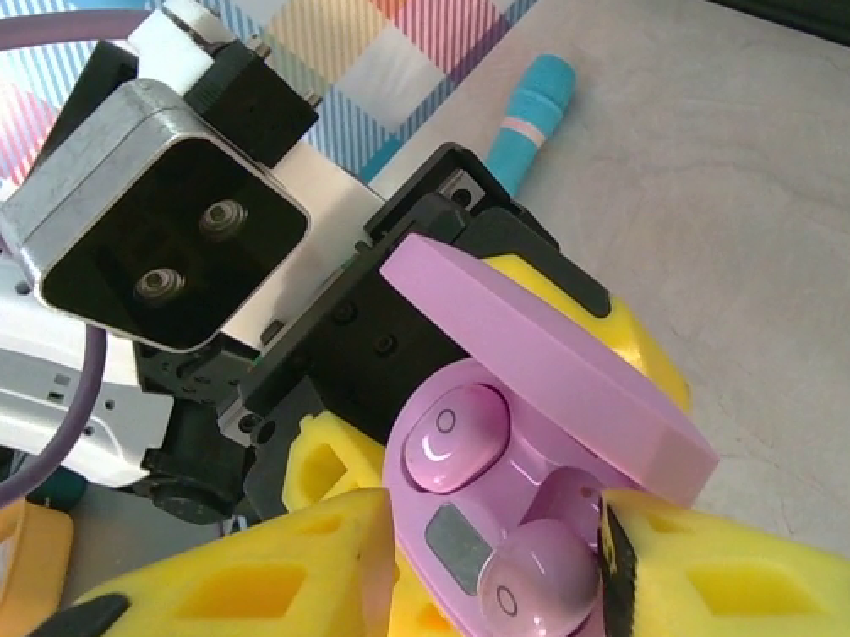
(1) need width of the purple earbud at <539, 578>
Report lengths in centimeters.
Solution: 1.8 centimeters
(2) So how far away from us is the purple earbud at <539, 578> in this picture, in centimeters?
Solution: 8.6 centimeters
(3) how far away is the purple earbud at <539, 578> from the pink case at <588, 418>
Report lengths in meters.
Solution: 0.023 meters
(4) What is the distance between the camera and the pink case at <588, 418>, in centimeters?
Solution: 8.0 centimeters
